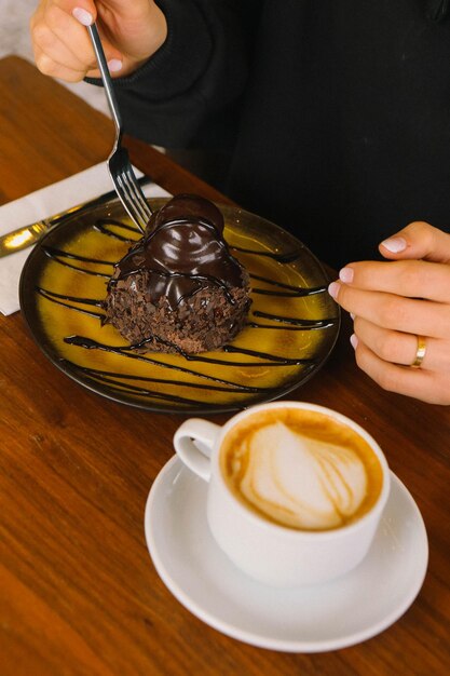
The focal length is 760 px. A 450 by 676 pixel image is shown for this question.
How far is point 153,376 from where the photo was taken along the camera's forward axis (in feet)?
2.62

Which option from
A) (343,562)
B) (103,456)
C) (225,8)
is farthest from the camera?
(225,8)

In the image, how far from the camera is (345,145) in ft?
3.98

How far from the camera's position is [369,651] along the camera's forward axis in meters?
0.60

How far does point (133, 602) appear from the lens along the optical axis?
61cm

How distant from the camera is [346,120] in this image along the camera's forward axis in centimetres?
119

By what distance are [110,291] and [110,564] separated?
0.32m

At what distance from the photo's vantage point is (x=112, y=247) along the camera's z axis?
965 mm

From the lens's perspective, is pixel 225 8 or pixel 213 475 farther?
pixel 225 8

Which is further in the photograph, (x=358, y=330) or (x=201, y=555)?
(x=358, y=330)

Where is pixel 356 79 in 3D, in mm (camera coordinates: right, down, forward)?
(200, -392, 1155)

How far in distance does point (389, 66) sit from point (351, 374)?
510mm

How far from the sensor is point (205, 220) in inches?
33.1

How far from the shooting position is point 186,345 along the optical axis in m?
0.84

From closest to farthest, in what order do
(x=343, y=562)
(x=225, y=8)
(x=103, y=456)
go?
(x=343, y=562)
(x=103, y=456)
(x=225, y=8)

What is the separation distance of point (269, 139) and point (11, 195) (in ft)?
1.56

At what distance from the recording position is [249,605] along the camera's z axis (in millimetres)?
577

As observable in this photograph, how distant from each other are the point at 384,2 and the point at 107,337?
0.64m

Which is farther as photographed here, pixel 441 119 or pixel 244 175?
pixel 244 175

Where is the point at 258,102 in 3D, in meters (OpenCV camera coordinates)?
(0.06, -0.41, 1.31)

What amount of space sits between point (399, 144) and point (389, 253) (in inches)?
16.8

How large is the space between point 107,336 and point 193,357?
99 millimetres

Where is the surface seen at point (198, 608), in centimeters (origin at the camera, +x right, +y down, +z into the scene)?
(-2, 20, 56)
